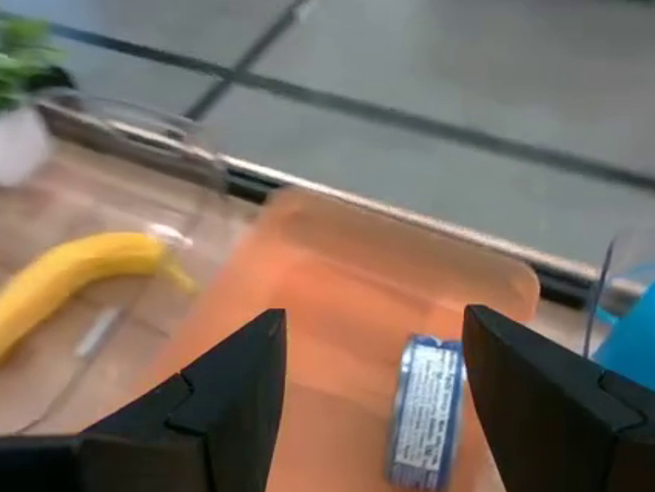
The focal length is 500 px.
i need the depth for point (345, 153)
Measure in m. 1.712 metres
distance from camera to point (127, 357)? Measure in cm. 36.0 centimetres
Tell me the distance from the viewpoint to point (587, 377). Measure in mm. 72 millimetres
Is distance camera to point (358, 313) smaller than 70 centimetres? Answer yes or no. yes
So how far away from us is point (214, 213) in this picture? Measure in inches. 17.1 inches
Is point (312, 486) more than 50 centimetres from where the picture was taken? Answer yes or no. no
